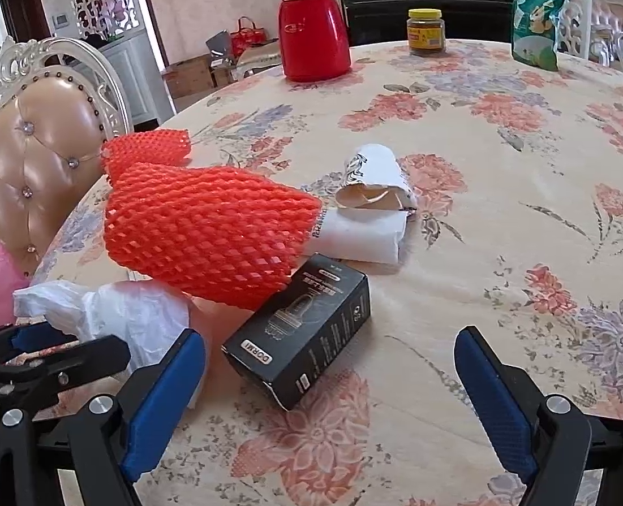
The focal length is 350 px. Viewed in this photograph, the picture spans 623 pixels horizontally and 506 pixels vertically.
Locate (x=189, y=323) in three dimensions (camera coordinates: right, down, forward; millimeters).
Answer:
(-71, 41, 192)

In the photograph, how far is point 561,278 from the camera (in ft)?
0.684

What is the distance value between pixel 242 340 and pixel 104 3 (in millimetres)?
3720

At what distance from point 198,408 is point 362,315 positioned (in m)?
0.119

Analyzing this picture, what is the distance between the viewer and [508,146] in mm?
347

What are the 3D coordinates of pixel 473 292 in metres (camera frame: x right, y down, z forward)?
(0.110, 0.027, 0.219)

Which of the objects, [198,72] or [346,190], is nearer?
[346,190]

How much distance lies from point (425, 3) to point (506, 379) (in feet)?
7.931

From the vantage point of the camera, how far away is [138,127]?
2969 millimetres

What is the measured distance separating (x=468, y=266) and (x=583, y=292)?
93 mm

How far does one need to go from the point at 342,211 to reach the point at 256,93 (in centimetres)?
47.2

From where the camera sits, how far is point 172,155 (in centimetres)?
41.5

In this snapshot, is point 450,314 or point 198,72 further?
point 198,72

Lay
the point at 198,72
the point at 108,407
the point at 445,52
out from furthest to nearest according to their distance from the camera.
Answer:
1. the point at 198,72
2. the point at 445,52
3. the point at 108,407

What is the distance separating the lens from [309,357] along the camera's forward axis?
0.176 metres

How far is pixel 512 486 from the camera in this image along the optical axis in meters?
0.125

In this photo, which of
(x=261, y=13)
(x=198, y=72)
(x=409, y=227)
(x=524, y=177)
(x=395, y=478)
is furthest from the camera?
(x=198, y=72)

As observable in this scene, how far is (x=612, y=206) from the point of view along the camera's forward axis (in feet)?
0.807

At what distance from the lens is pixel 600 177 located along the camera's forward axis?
279 millimetres

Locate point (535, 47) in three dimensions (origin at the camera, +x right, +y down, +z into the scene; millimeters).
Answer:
(473, -437, 533)

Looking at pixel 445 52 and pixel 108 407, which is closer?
pixel 108 407

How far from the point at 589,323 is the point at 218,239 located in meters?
0.240

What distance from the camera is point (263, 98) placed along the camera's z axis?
0.582 m
